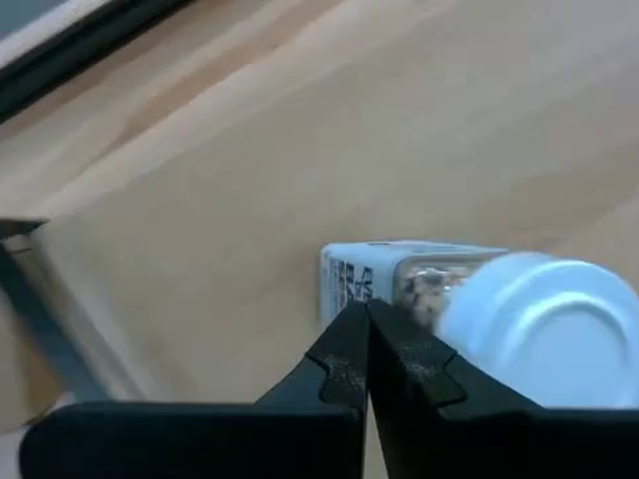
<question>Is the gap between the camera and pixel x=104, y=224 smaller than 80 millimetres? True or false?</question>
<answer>False.</answer>
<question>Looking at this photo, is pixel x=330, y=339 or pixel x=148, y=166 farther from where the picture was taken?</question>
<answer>Pixel x=148, y=166.</answer>
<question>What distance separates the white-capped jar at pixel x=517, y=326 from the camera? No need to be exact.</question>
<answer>80 millimetres.</answer>
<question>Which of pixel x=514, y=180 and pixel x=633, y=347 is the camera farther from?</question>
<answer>Pixel x=514, y=180.</answer>
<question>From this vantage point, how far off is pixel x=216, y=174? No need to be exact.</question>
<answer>168 millimetres.</answer>
